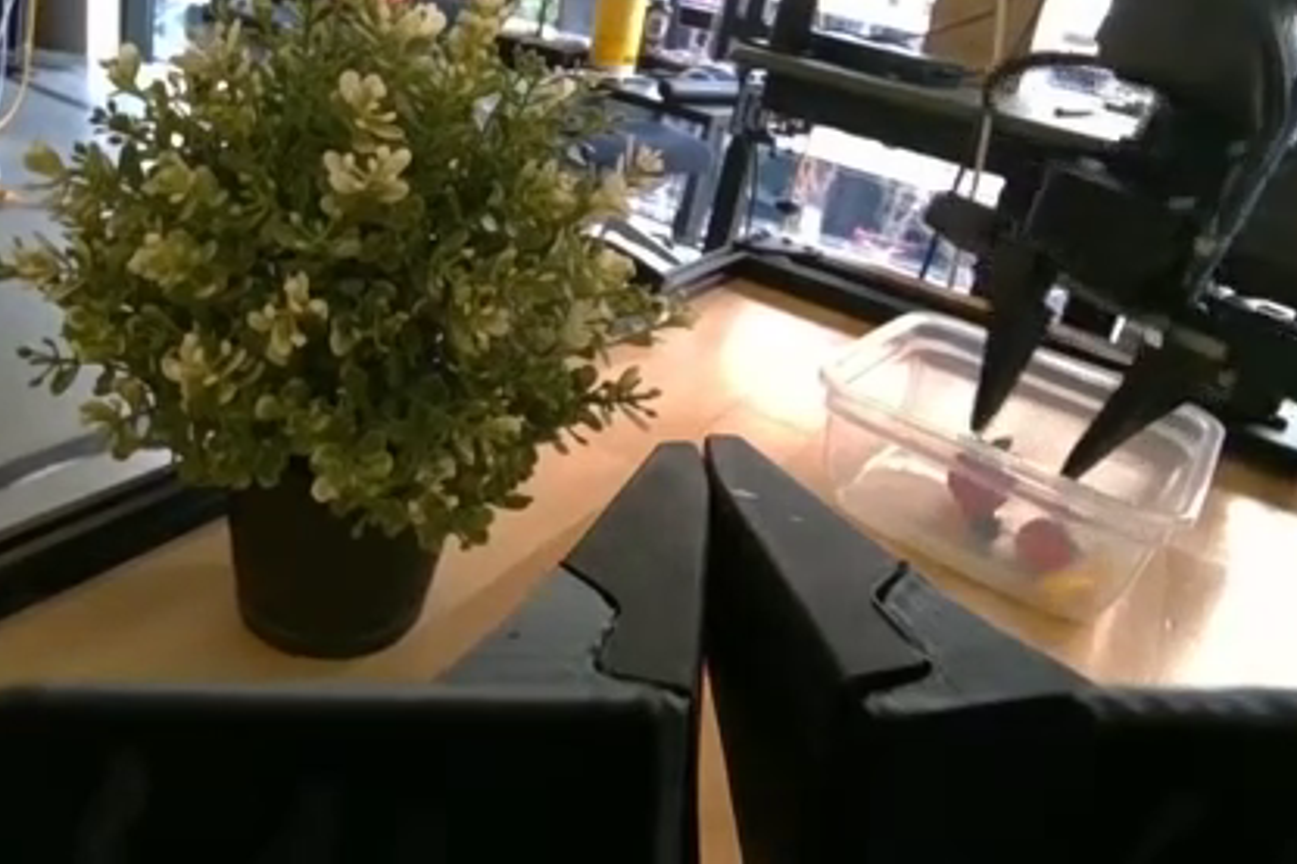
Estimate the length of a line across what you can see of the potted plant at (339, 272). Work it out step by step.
Actual span ≈ 15.2 cm
Edges: (139, 452), (560, 76)
Span in pixels = √((560 − 139)² + (452 − 76)²) = 564 px
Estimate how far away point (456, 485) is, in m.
0.253
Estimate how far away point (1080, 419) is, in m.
0.589
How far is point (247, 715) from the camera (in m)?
0.035
